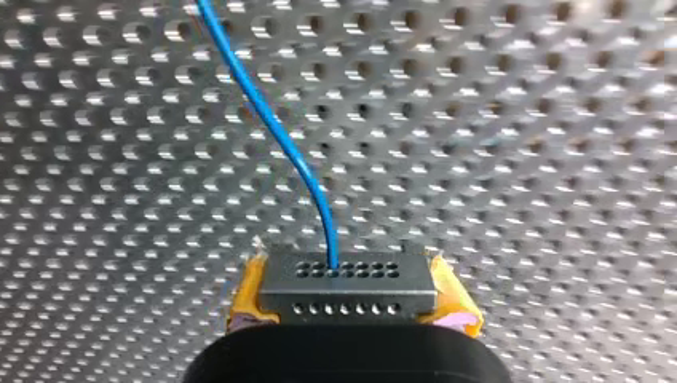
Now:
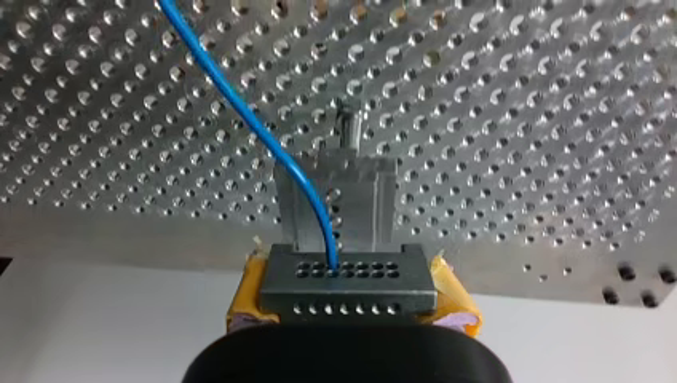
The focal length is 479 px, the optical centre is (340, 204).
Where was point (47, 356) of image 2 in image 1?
out of view
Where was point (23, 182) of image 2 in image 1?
out of view
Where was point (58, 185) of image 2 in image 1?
out of view
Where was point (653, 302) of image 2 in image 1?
out of view
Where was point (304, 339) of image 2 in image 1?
on the gripper
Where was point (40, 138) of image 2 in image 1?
out of view
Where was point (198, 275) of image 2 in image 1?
out of view
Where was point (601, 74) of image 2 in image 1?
out of view
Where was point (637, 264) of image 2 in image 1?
out of view
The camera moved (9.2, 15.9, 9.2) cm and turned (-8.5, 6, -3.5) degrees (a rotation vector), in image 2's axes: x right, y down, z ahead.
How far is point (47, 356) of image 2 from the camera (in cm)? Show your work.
In image 1: out of view, so can't triangulate
Depth ≈ 52.5 cm
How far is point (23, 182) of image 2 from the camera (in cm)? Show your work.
In image 1: out of view, so can't triangulate
Depth ≈ 34.3 cm
